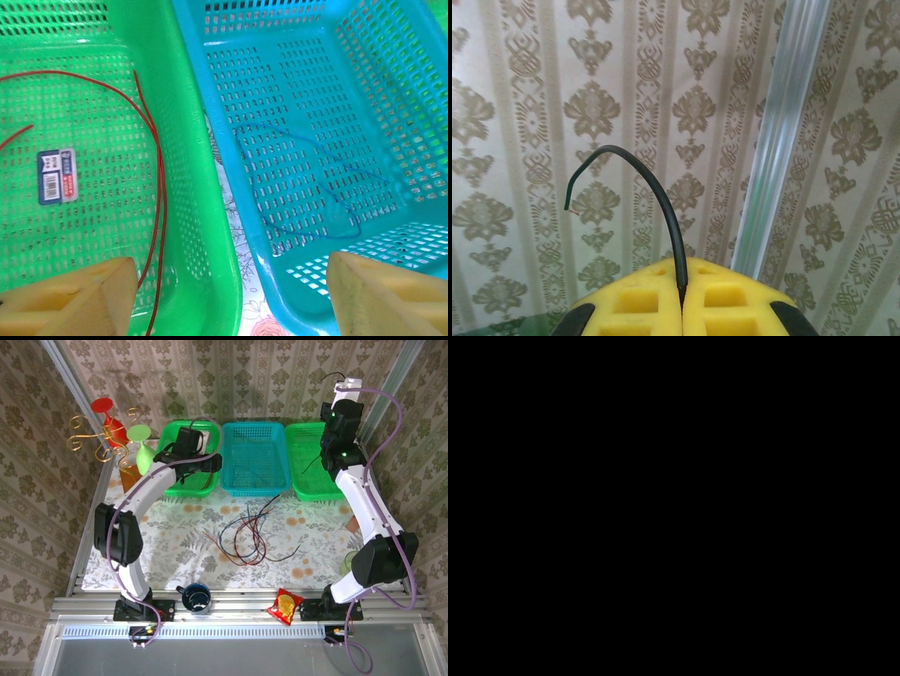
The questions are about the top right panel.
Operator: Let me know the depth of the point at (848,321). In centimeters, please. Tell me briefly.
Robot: The distance from the camera to the point at (848,321) is 37.2 centimeters.
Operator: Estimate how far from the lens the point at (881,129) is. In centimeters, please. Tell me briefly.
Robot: The point at (881,129) appears at a camera distance of 31.4 centimeters.
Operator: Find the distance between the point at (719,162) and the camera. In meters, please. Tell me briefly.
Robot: In this image, the depth of the point at (719,162) is roughly 0.451 meters.
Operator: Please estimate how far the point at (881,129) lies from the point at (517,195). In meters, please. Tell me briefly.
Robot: The distance of the point at (881,129) from the point at (517,195) is about 0.452 meters.
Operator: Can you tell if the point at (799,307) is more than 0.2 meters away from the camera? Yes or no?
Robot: yes
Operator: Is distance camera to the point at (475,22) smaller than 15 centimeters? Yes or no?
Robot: no
